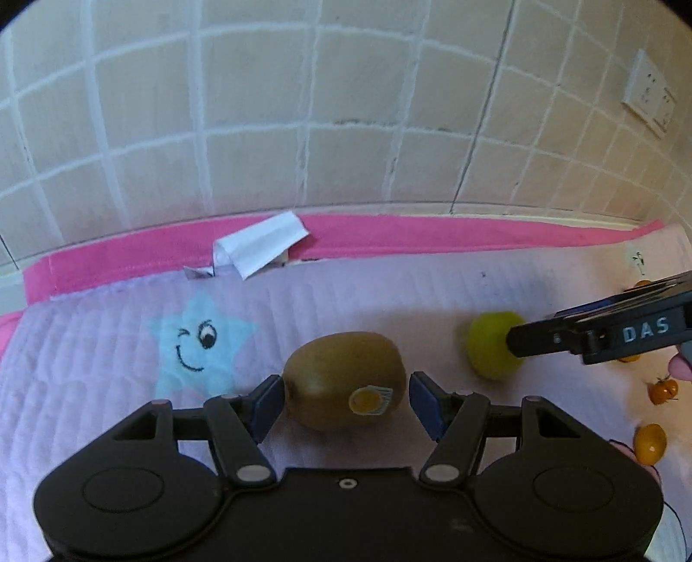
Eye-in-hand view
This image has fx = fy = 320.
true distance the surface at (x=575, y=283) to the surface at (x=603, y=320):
24.6 cm.
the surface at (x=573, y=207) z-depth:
34.5 cm.
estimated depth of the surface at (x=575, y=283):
29.0 cm.
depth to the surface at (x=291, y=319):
21.2 cm.
